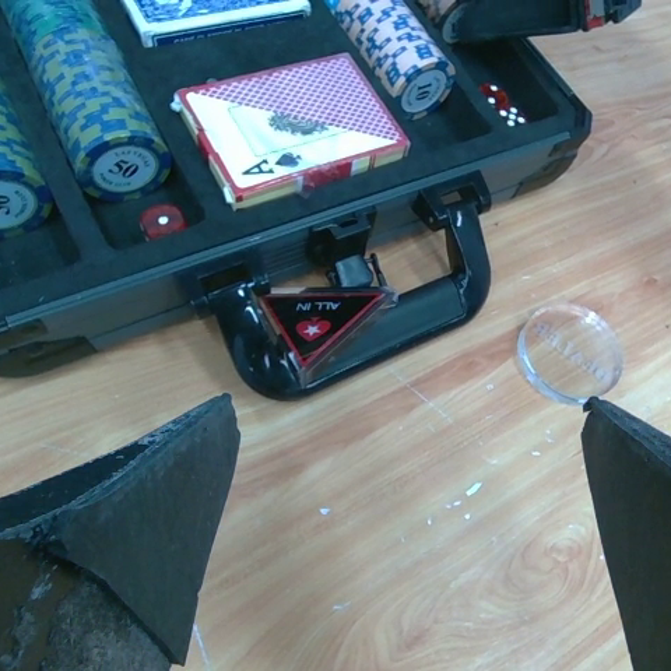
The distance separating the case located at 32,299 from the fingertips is 6.6 in.
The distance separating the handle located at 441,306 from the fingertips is 6.1 in.
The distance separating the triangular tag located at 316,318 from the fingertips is 5.2 in.
